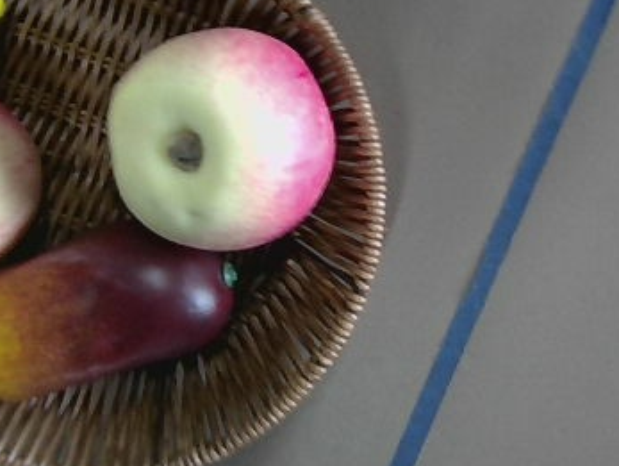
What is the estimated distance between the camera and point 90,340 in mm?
318

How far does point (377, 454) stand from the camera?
37.8 cm

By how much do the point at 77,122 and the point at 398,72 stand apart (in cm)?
13.8

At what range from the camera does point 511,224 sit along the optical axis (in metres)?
0.350

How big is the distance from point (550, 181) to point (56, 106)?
21.2 centimetres

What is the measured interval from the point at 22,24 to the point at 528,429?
10.95 inches

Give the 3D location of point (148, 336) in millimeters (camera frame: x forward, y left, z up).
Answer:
(319, 59, -38)

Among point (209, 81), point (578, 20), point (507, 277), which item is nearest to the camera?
point (209, 81)

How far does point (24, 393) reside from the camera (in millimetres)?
332

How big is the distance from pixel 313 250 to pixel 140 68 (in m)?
0.103

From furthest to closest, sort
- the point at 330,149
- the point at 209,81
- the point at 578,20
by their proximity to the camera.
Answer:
the point at 578,20, the point at 330,149, the point at 209,81

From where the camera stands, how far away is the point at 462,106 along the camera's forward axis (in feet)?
1.127

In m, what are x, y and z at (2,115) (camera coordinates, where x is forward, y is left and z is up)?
(0.330, 0.118, 0.046)

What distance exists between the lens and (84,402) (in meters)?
0.368

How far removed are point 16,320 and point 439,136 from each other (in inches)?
7.05

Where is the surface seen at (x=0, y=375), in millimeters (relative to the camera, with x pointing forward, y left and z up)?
(326, 113, -52)

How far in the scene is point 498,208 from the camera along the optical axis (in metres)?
0.349

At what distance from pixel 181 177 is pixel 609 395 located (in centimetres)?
21.0

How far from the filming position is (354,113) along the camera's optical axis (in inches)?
12.15

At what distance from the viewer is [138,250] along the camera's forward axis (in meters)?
0.315

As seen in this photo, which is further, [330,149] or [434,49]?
[434,49]

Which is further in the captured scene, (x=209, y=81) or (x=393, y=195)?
(x=393, y=195)

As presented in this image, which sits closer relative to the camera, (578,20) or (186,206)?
(186,206)
